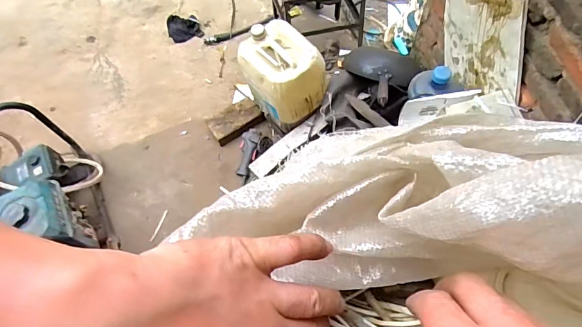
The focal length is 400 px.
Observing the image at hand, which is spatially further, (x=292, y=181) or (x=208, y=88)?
(x=208, y=88)

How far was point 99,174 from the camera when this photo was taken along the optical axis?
160.4cm

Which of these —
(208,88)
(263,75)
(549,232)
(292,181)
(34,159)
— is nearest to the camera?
(549,232)

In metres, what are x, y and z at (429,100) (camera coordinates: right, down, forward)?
(0.415, -0.187, 1.177)

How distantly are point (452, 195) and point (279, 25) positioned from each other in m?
1.14

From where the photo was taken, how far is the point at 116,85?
198.0cm

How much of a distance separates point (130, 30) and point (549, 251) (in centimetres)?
216.9

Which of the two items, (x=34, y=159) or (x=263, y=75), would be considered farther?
(x=34, y=159)

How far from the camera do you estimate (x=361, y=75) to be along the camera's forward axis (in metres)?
1.35

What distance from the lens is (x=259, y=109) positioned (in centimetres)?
156.4

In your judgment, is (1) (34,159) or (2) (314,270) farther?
(1) (34,159)

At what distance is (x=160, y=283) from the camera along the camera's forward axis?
162 millimetres

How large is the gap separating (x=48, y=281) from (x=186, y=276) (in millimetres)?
52

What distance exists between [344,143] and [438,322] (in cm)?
13.6

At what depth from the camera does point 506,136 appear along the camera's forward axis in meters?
0.25

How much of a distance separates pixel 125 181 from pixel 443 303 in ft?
5.49

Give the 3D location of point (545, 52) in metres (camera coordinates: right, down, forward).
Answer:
(0.579, -0.251, 0.893)

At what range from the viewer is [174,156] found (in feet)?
6.09

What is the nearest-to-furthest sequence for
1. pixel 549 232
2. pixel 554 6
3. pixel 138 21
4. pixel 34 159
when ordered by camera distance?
pixel 549 232, pixel 554 6, pixel 34 159, pixel 138 21

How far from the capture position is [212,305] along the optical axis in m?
0.17

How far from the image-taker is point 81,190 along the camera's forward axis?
62.59 inches

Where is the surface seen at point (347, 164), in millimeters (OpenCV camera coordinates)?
(36, 1, 249)

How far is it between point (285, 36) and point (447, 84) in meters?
0.54
